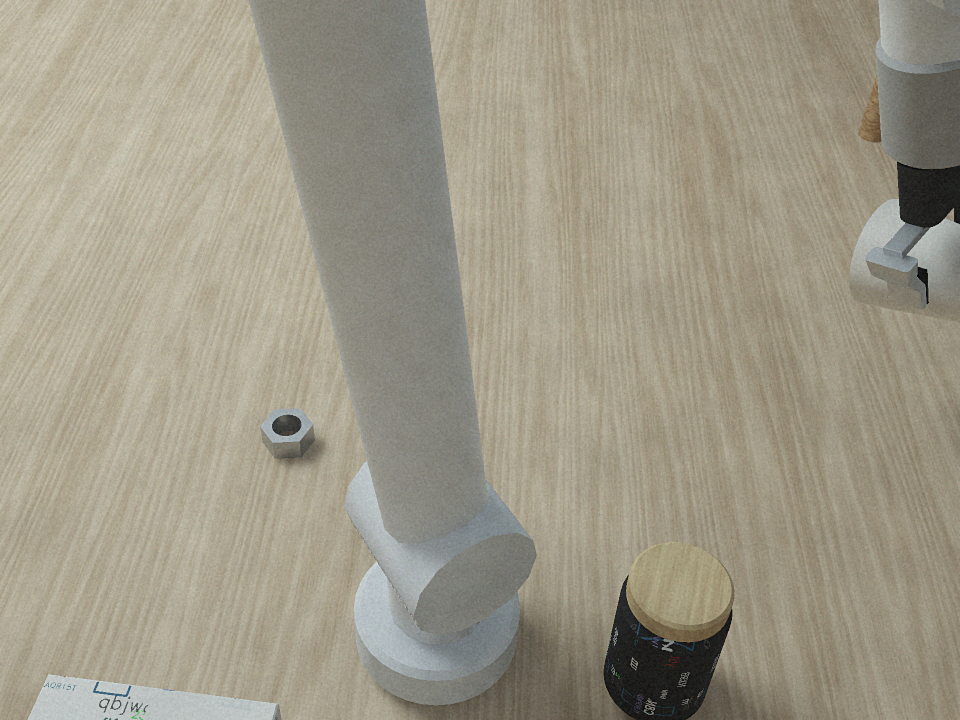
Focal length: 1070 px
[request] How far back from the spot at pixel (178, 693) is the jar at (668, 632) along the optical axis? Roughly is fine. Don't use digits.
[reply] Twelve centimetres
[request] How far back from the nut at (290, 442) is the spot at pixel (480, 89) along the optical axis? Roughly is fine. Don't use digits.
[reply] Forty centimetres
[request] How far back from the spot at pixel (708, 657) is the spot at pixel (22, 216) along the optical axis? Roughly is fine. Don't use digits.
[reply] Thirty-eight centimetres
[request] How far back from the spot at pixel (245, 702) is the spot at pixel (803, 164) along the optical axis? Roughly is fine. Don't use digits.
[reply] Sixty-three centimetres
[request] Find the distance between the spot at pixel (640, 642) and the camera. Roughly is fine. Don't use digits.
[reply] Fifty-seven centimetres
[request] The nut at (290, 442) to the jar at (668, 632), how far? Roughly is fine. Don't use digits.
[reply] Thirty-one centimetres
